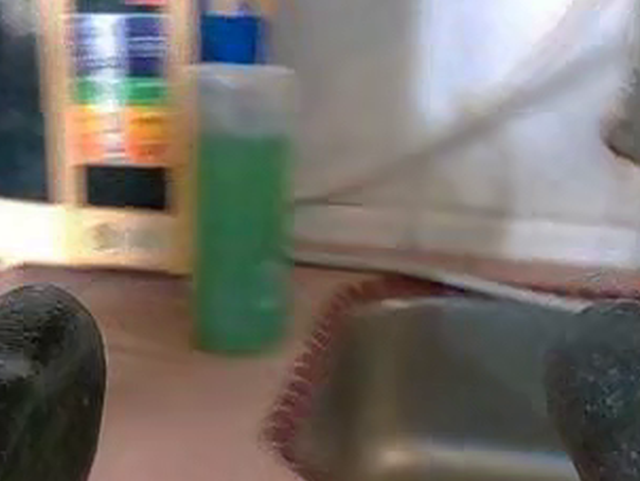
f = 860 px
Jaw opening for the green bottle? Around 2.0 inches, I'd say.
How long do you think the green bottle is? Roughly 7.6 inches at its longest.
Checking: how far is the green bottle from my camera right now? Roughly 19.2 inches from the viewpoint.
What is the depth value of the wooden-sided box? Roughly 21.8 inches from the viewpoint.
